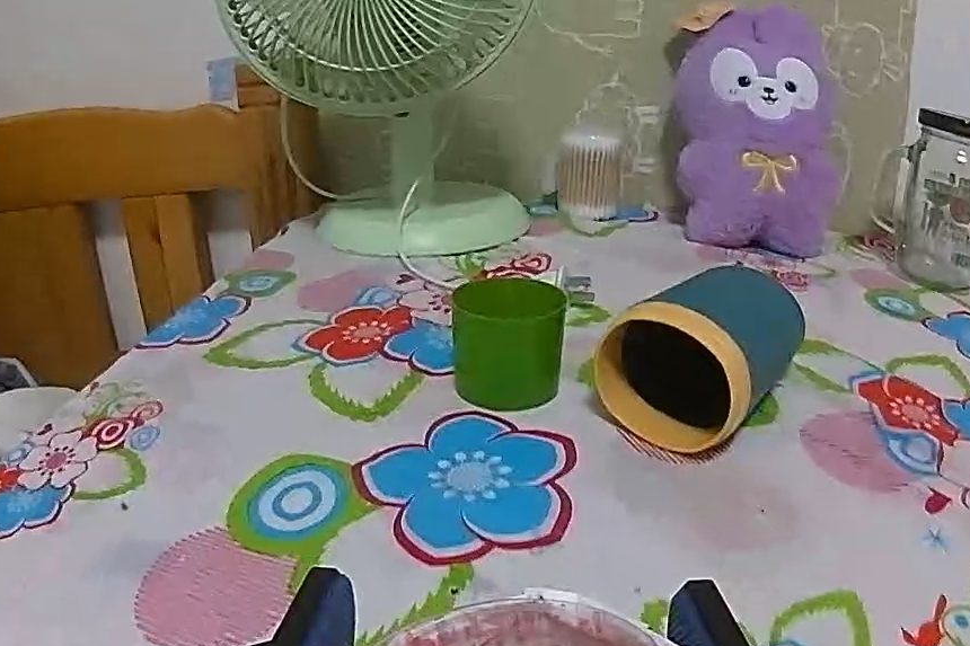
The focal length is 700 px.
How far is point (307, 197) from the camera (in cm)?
62.2
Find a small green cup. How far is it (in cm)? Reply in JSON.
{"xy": [502, 320], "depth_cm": 29.2}
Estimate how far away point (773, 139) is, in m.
0.489
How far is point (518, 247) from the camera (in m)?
0.520
